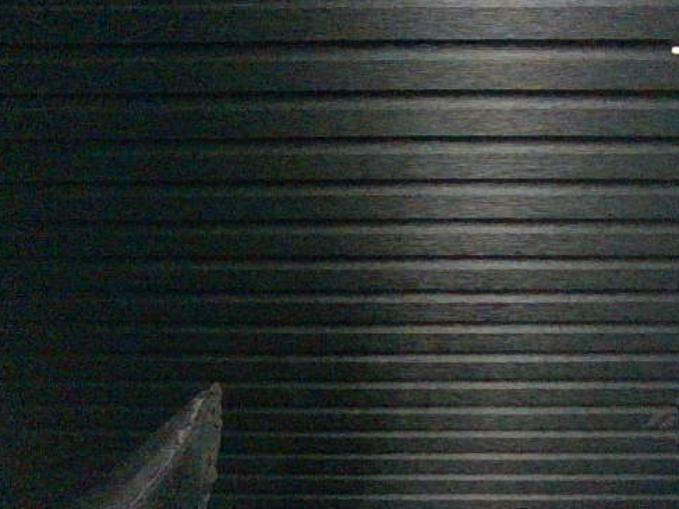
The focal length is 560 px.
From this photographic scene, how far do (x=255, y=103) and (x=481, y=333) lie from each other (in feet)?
0.602

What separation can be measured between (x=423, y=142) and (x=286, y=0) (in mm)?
91

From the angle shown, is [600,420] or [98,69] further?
[600,420]

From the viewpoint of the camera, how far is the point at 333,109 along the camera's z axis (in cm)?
27.9

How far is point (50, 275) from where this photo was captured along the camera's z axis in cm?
33.5

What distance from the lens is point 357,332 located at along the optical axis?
339 millimetres

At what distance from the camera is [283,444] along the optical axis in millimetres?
385

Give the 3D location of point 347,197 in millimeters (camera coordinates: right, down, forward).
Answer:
(5, -30, 298)

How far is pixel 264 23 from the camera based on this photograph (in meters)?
0.265

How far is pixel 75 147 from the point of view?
300 mm

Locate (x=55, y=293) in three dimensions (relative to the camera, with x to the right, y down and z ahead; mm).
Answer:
(-165, 23, 340)

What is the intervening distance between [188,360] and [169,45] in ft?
0.603

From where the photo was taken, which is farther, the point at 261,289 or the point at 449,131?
the point at 261,289

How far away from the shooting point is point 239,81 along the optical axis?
278 millimetres

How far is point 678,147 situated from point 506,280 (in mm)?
111

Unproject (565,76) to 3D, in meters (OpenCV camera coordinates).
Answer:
(0.108, -0.085, 0.260)

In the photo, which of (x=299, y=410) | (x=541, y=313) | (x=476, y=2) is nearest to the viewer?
(x=476, y=2)

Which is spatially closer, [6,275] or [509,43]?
[509,43]

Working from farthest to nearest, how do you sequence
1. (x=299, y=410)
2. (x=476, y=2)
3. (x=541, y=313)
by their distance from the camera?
1. (x=299, y=410)
2. (x=541, y=313)
3. (x=476, y=2)

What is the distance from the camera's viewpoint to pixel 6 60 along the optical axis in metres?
0.285

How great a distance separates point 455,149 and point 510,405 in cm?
17.9

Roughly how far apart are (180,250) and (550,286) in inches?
8.27

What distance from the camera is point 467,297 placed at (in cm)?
32.1
